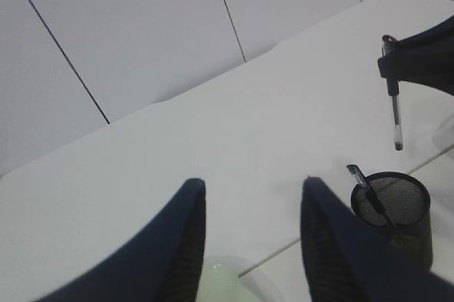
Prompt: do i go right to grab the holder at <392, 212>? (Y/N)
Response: Y

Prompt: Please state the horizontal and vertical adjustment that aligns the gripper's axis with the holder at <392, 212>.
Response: 0.169m right, then 0.207m down

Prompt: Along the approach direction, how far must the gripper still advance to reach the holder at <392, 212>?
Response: ~0.275m

